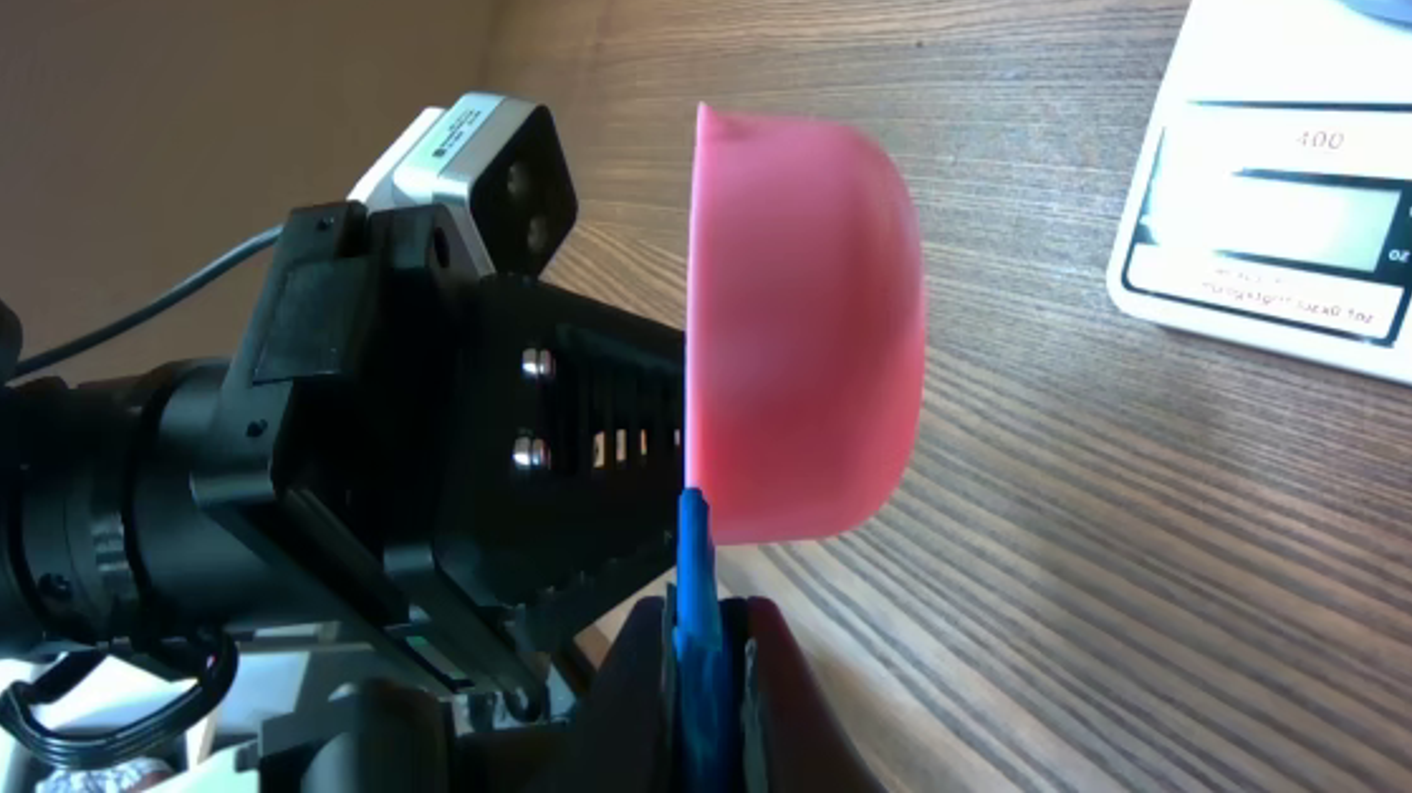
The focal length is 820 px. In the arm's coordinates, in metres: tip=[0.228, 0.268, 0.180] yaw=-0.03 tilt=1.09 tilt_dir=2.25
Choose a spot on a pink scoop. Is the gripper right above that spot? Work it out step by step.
Pink scoop: at (804, 377)
Where the gripper would land: (1287, 619)
Error right in the image ≈ 0.002 m
Error up in the image ≈ 0.034 m
Image right, in the arm's axes = (cos(yaw), sin(yaw)) = (cos(-0.03), sin(-0.03)) = (1.000, -0.030)
Image up, in the arm's axes = (-sin(yaw), cos(yaw)) = (0.030, 1.000)
Move = error right · image right + error up · image up = 0.002 · (1.000, -0.030) + 0.034 · (0.030, 1.000) = (0.003, 0.034) m
Goal = tip + move = (0.228, 0.268) + (0.003, 0.034) = (0.231, 0.302) m
Distance to move = √(0.003² + 0.034²) = 0.034 m
Lined up (within 0.02 m)? 0.034 ≥ 0.02, so no
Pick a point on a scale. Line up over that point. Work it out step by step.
Scale: at (1319, 238)
Where the gripper would land: (1287, 619)
Error right in the image ≈ 0.029 m
Error up in the image ≈ 0.091 m
Image right, in the arm's axes = (cos(yaw), sin(yaw)) = (cos(-0.03), sin(-0.03)) = (1.000, -0.030)
Image up, in the arm's axes = (-sin(yaw), cos(yaw)) = (0.030, 1.000)
Move = error right · image right + error up · image up = 0.029 · (1.000, -0.030) + 0.091 · (0.030, 1.000) = (0.032, 0.090) m
Goal = tip + move = (0.228, 0.268) + (0.032, 0.090) = (0.260, 0.358) m
Distance to move = √(0.032² + 0.090²) = 0.096 m
Lined up to begin with (within 0.02 m)? 0.096 ≥ 0.02, so no
